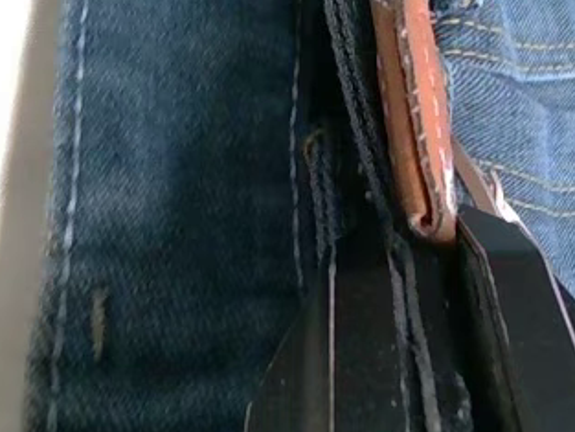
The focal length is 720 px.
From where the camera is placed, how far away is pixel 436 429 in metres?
0.062

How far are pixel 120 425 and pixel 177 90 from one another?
0.044 metres

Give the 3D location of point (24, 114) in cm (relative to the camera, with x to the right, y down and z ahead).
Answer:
(-3.2, -1.2, 9.1)

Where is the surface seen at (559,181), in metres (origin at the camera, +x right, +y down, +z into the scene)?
(0.055, -0.007, 0.140)

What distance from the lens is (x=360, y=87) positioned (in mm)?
86

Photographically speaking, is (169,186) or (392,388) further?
(169,186)

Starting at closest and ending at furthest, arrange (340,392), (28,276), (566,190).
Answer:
(340,392), (28,276), (566,190)

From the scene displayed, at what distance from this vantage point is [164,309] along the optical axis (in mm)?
93

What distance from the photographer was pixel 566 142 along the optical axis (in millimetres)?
144

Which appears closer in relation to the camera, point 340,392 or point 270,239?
point 340,392

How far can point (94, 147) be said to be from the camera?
93mm

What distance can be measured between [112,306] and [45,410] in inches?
0.54

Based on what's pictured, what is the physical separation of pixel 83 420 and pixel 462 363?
0.150ft

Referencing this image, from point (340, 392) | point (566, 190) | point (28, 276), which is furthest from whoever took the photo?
point (566, 190)

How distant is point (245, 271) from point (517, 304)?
43mm

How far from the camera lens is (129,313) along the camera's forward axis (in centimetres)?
9.1

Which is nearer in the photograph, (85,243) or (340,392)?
(340,392)

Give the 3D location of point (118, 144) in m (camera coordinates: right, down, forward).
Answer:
(-0.021, -0.009, 0.095)

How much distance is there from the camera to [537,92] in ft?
0.469

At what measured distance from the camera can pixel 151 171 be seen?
0.315 ft

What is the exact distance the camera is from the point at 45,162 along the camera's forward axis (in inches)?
3.58
